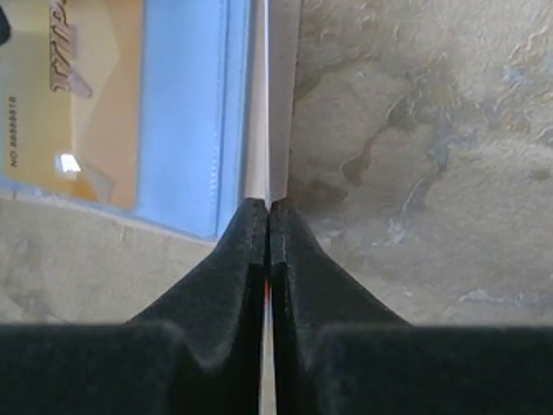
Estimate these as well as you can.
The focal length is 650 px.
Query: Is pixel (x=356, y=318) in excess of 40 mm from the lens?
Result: yep
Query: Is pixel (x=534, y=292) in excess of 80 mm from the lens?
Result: yep
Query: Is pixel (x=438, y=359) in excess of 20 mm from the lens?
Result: yep
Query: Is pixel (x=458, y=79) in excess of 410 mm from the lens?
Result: nope
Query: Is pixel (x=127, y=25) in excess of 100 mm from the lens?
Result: yep
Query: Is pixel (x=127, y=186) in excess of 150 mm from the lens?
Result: yep
